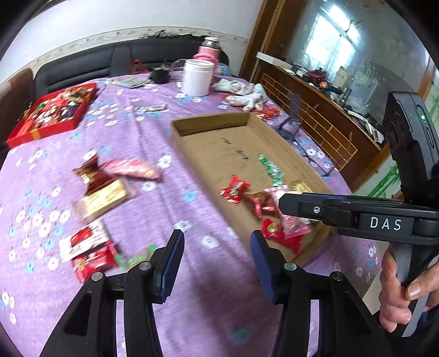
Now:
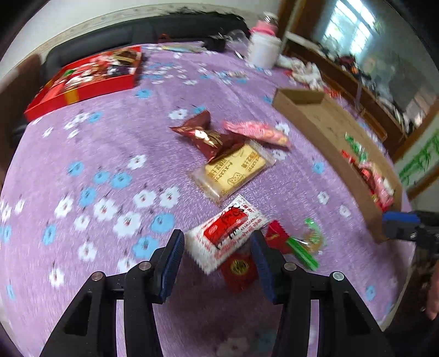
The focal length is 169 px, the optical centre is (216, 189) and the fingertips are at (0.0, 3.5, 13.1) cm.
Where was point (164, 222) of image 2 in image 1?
[59, 231]
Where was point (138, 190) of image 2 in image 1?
[53, 210]
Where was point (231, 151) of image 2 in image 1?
[103, 185]
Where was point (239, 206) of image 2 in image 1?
[91, 227]
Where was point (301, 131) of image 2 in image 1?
[184, 161]
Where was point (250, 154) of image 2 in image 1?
[116, 188]
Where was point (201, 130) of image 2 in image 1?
[83, 172]
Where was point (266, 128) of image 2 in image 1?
[134, 164]
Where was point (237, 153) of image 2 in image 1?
[106, 187]
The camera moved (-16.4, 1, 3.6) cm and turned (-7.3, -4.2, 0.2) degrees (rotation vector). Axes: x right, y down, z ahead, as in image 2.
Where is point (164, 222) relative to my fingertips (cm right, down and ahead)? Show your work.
Same point in image 1: (59, 231)
Lens distortion: too large to triangulate
Depth ~ 13.9 cm
Right of the camera ~ -4.5 cm
Down from the camera ~ 2.9 cm
Offset = (right, down, depth) - fingertips = (-4.5, 2.9, 13.9) - (0.0, 3.5, 13.1) = (-4.5, -0.6, 0.8) cm
Would closing now pinch that exact spot? maybe
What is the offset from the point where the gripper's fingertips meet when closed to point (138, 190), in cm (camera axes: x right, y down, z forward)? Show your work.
Same point in image 1: (53, 210)
Lens distortion: too large to triangulate
Depth ~ 14.9 cm
Right of the camera ~ -7.5 cm
Down from the camera ~ 0.1 cm
Offset = (right, down, depth) - fingertips = (-7.5, 0.1, 14.9) - (0.0, 3.5, 13.1) = (-7.5, -3.4, 1.8) cm
Would closing now pinch that exact spot? no
